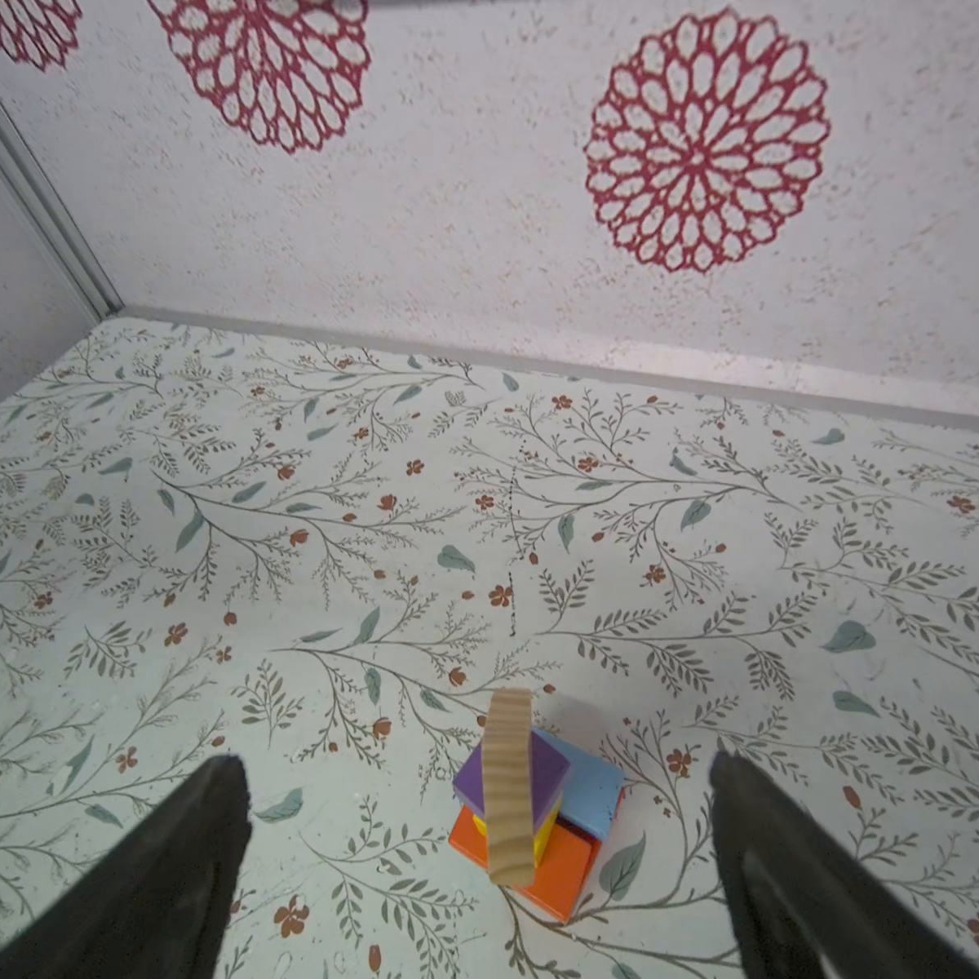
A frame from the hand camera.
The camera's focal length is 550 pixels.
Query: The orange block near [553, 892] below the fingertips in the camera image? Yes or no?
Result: Yes
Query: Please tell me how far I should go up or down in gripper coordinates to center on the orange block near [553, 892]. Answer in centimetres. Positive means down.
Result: 17.0
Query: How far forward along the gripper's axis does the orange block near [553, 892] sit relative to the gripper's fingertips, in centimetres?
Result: 7.4
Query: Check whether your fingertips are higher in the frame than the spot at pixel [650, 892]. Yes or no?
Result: Yes
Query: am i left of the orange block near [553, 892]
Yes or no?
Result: Yes
